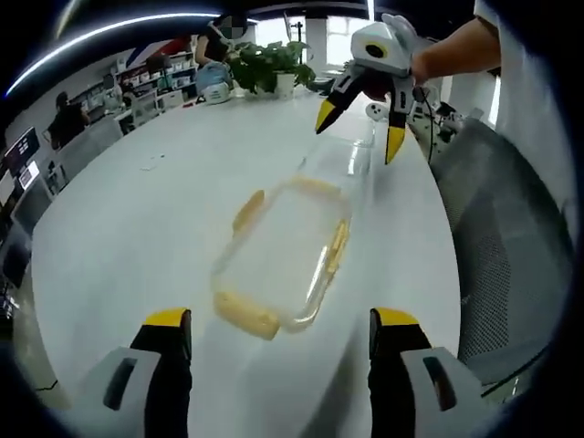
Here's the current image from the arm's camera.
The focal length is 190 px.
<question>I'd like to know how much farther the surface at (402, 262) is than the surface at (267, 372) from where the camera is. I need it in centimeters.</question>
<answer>6.6</answer>
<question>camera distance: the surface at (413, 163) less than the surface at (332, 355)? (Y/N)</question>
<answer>N.</answer>
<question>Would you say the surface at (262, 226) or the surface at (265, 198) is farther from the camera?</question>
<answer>surface at (265, 198)</answer>
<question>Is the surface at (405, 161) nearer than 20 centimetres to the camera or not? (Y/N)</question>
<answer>N.</answer>
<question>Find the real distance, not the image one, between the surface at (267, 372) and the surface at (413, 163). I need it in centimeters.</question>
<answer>43.7</answer>
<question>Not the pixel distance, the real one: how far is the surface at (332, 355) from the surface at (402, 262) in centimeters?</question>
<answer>12.6</answer>
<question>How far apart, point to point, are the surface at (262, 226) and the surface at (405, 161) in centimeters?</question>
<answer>33.1</answer>
